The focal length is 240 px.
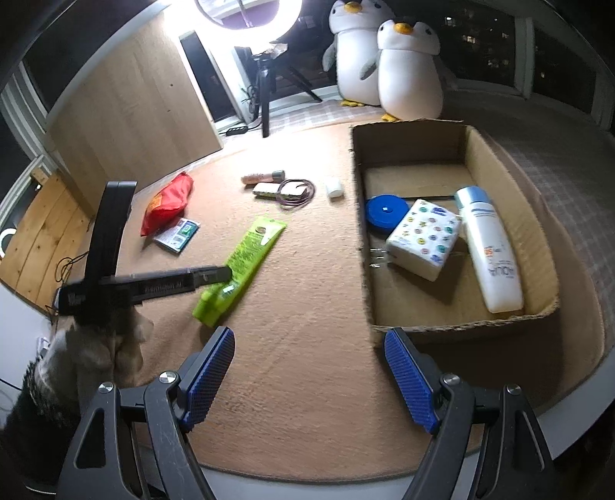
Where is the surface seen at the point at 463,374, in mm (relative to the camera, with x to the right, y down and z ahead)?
(131, 92, 155)

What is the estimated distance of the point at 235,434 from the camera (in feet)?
0.58

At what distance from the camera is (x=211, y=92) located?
471 mm

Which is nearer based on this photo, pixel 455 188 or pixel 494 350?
pixel 494 350

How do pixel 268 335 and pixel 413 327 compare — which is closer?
pixel 413 327

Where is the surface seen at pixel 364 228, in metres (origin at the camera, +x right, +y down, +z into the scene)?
(0.050, -0.034, 0.206)

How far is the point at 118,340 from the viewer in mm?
152

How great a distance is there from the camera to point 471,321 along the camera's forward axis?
0.17 metres

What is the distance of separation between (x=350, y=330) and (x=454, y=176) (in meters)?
0.24

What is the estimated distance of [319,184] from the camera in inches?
12.39

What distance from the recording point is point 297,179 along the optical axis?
0.33 metres

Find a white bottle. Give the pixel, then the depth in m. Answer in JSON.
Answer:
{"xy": [488, 250], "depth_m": 0.168}

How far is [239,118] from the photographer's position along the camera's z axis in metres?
0.53

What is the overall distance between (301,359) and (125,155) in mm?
668

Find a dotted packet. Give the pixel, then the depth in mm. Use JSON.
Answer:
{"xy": [423, 239], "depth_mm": 190}

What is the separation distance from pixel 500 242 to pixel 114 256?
1.084 feet

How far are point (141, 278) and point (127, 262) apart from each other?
31.8cm

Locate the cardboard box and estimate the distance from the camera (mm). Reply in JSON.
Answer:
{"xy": [500, 185], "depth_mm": 186}

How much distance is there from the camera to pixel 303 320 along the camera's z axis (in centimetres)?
22.2

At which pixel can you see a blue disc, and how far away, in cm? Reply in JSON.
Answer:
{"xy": [384, 212], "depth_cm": 23.9}

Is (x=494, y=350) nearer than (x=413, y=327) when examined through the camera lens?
No
